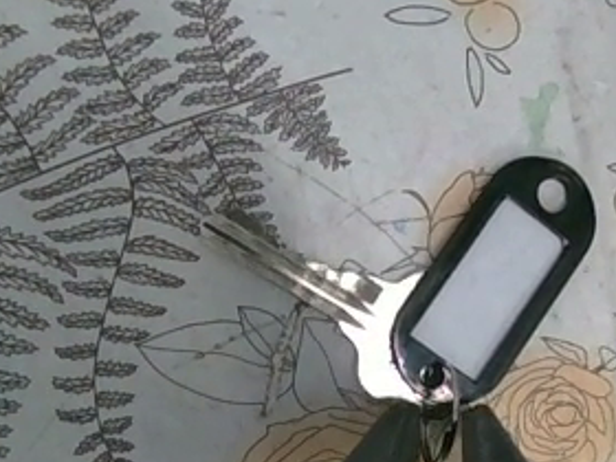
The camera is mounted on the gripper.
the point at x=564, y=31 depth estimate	15.3 centimetres
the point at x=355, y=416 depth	14.7 centimetres
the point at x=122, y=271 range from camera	14.6 centimetres
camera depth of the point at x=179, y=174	14.8 centimetres
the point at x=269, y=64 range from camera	14.9 centimetres
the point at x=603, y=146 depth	15.2 centimetres
